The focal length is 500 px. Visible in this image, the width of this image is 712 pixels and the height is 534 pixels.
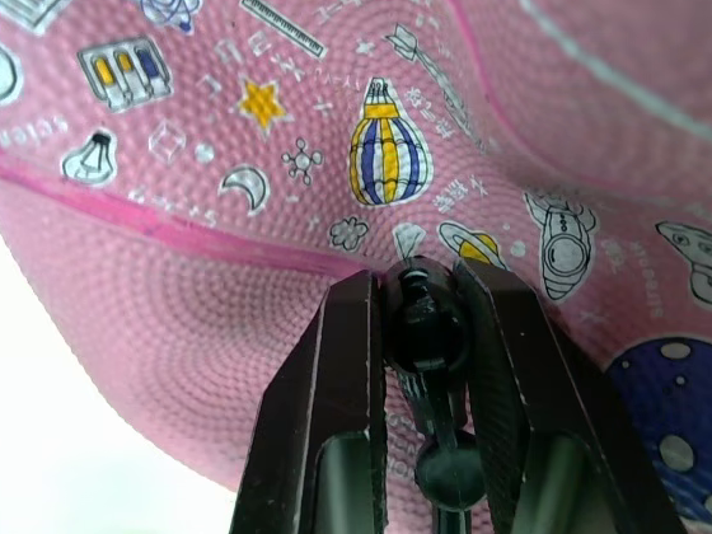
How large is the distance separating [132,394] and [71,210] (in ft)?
0.12

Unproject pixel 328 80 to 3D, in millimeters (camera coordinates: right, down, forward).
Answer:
(-5, -33, 86)

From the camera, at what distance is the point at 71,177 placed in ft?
0.22

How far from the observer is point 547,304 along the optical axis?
9.1 centimetres

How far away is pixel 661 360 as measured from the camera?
0.250ft

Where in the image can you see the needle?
(417, 321)

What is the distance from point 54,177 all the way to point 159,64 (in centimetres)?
2.1

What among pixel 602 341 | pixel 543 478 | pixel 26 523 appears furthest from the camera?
pixel 26 523

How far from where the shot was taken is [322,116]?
88 mm

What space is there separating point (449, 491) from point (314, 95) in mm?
73

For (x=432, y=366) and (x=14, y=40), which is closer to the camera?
(x=14, y=40)

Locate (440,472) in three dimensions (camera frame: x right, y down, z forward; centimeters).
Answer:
(1.5, 3.6, 8.7)

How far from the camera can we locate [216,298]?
8.3 centimetres

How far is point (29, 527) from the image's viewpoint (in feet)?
0.42

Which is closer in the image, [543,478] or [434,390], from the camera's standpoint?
[543,478]

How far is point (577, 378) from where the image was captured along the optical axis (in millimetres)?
65

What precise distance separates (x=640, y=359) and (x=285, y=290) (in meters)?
0.06

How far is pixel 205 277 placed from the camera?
0.08 m
